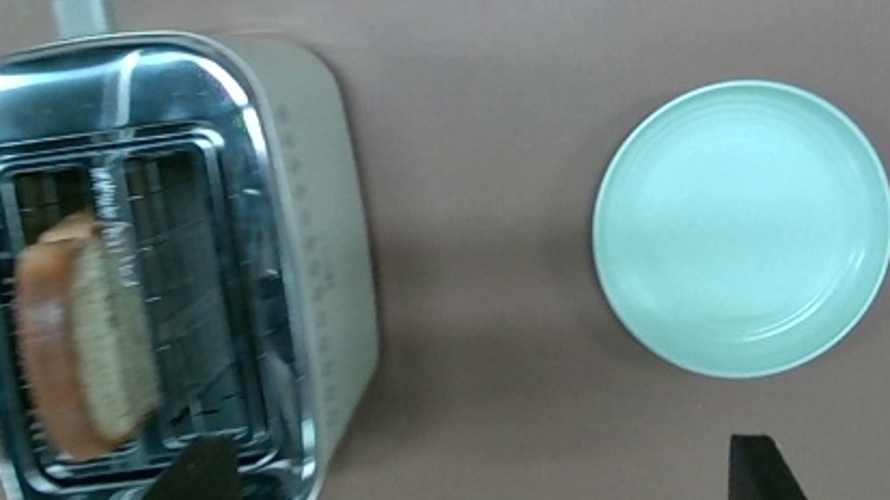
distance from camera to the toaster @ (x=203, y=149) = 0.38 metres
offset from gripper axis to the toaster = 0.14 metres to the left, then 0.04 metres up
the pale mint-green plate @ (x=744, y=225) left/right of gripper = right
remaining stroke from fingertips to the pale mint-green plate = 0.40 metres
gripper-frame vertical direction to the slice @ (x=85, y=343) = down
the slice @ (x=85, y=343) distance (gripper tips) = 0.26 metres
